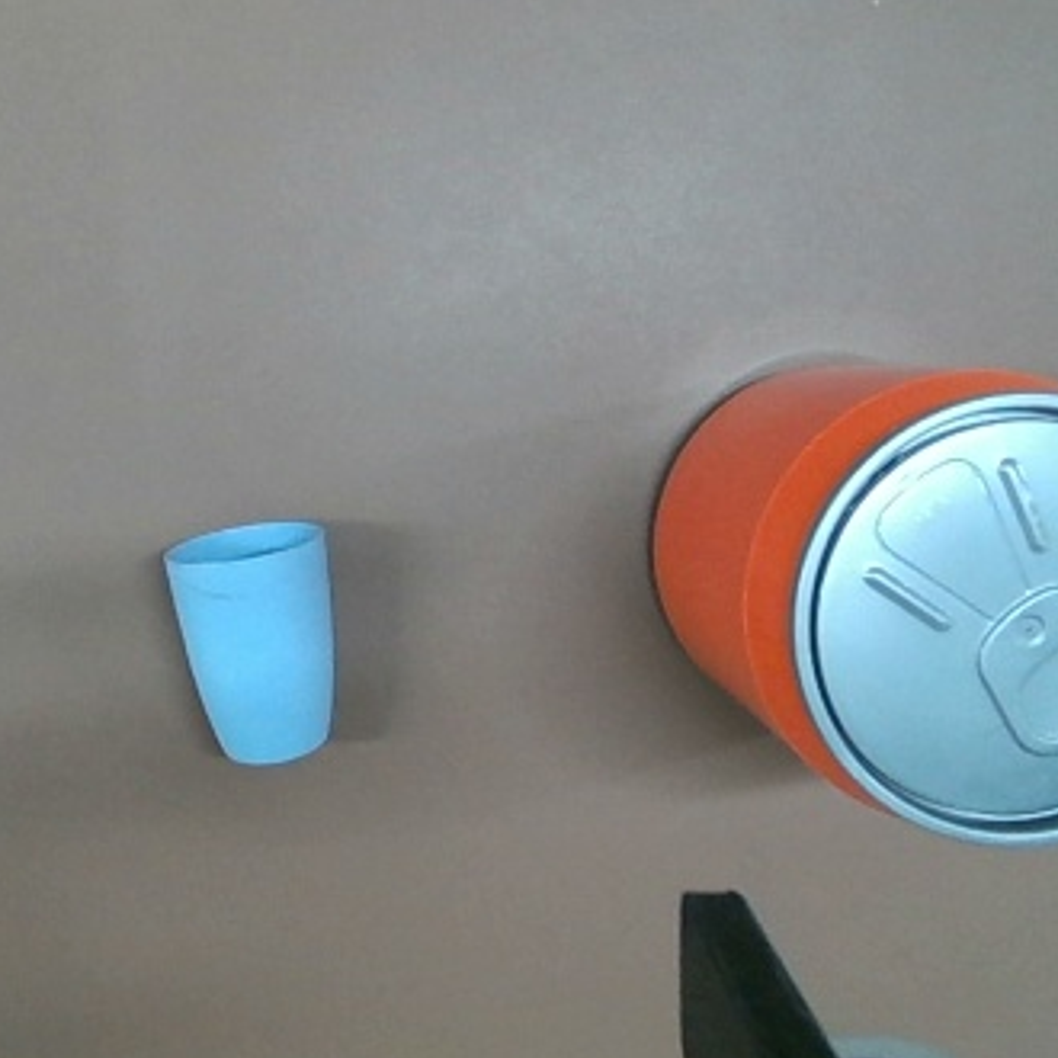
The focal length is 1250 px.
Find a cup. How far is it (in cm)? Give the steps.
Position in the image: (251, 601)
Edge pixels: (241, 525), (280, 759)
Span in the image = √((280 - 241)² + (759 - 525)²) = 237 px
Real span ≈ 12.0 cm
Distance = focal length × real span / span in the image = 1250 × 12.0 / 237 = 63.3 cm
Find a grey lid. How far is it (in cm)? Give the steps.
Position in the image: (1021, 588)
Edge pixels: (1022, 395), (1022, 841)
Span in the image = 841 - 395 = 446 px
Real span ≈ 16.4 cm
Distance = focal length × real span / span in the image = 1250 × 16.4 / 446 = 46.0 cm
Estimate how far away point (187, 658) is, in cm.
65.2
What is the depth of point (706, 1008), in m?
0.152
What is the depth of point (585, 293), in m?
0.633
